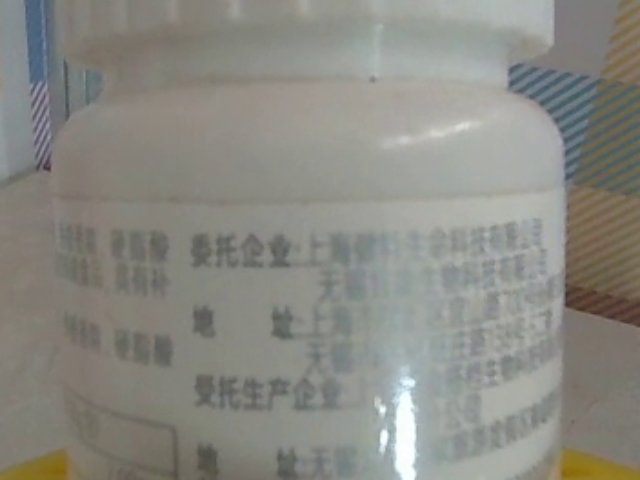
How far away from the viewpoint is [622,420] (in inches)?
17.16

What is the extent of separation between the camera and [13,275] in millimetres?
507

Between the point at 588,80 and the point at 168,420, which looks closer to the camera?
the point at 168,420

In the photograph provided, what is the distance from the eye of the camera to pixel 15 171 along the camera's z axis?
2.159 ft

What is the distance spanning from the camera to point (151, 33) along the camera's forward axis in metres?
0.052

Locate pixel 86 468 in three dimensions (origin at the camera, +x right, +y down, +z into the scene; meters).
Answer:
(-0.019, 0.018, 0.057)

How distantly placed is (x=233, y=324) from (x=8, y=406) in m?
0.387

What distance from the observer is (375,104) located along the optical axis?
49mm

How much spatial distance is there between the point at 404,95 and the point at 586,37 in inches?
21.29

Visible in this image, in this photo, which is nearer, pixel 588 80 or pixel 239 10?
pixel 239 10

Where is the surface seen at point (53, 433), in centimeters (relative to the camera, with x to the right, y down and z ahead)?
(-14.0, 10.1, 37.6)

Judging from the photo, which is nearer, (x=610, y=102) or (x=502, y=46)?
(x=502, y=46)

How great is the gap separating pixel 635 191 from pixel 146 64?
57.6 cm

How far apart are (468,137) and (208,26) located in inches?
0.79

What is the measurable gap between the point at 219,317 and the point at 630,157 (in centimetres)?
57.0

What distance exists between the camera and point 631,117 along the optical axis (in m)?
0.546

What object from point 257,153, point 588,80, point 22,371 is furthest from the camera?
point 588,80

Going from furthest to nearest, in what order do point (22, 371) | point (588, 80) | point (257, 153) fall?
1. point (588, 80)
2. point (22, 371)
3. point (257, 153)

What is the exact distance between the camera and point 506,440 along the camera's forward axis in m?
0.055

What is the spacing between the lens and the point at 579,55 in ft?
1.775

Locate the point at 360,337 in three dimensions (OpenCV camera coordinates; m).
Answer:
(0.003, 0.007, 0.049)

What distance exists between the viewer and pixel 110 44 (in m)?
0.055

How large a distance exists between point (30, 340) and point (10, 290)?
2.55 inches
